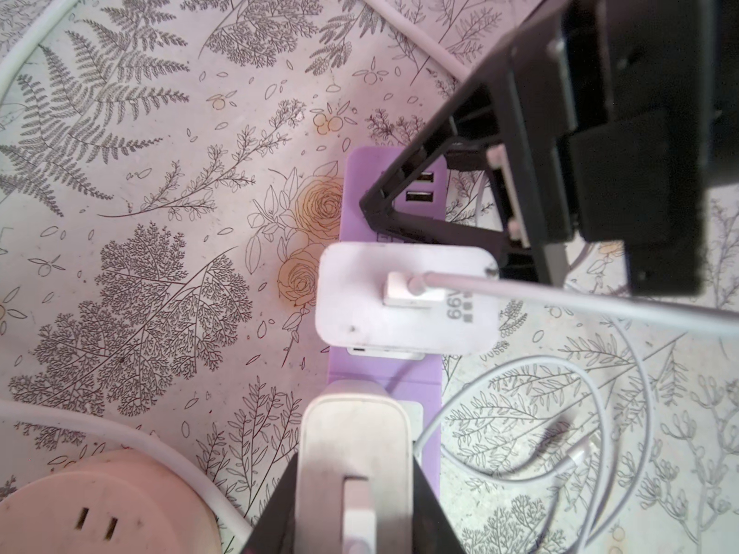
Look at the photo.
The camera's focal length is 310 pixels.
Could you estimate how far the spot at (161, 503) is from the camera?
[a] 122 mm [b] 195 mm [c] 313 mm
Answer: [a]
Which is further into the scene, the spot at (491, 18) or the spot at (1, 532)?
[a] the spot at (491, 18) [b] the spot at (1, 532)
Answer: [a]
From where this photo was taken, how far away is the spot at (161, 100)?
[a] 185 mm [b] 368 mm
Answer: [a]
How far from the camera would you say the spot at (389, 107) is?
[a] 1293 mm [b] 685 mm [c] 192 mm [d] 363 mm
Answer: [c]
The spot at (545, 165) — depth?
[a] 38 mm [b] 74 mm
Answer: [b]
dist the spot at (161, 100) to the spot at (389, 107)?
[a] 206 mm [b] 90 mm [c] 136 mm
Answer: [c]
